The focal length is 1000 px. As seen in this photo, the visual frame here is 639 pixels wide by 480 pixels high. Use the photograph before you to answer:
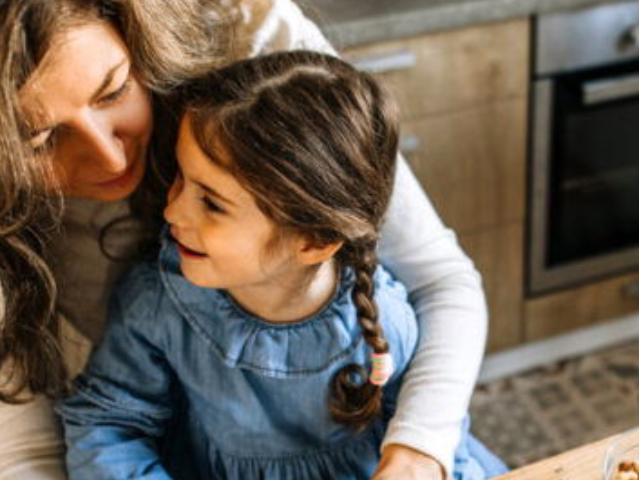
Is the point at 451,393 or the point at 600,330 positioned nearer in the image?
the point at 451,393

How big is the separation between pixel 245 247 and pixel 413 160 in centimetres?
111

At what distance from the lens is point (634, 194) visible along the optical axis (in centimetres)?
230

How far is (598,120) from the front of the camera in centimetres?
214

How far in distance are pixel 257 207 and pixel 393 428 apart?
301mm

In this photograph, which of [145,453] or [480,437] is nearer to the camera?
[145,453]

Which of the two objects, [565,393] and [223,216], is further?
[565,393]

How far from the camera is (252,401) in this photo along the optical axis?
114 centimetres

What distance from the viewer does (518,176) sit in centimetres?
216

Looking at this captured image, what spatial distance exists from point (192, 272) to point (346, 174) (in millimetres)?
184

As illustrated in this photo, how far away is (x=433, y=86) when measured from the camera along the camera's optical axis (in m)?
1.99

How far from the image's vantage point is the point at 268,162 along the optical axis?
0.97 metres

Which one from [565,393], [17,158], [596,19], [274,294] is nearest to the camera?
[17,158]

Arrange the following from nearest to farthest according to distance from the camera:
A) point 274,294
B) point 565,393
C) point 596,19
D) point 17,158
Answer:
point 17,158, point 274,294, point 596,19, point 565,393

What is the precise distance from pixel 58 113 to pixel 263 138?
19cm

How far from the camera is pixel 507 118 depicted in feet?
6.84

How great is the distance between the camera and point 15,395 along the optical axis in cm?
112

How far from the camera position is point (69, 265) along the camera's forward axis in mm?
1222

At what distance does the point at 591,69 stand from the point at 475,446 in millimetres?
1020

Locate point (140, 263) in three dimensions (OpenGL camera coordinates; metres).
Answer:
(-0.20, -0.03, -1.18)

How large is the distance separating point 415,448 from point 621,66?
1293 millimetres

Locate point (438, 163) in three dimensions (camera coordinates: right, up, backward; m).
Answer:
(0.25, 0.16, -2.09)

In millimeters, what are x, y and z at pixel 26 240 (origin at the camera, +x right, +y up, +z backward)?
(-307, -2, -1094)
